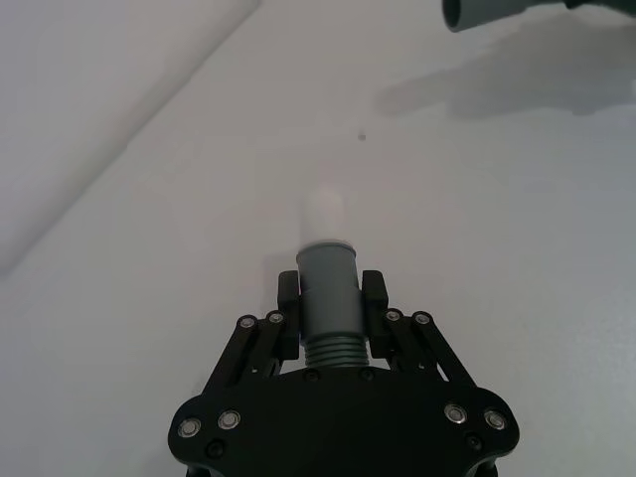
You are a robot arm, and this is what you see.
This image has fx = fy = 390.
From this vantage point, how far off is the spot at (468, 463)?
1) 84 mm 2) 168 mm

1

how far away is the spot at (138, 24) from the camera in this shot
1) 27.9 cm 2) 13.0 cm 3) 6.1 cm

1

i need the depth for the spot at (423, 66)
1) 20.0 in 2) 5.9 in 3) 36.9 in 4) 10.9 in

4

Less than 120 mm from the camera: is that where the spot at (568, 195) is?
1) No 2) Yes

1

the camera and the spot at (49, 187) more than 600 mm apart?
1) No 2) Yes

1

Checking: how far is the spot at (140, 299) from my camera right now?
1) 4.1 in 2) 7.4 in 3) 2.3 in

2

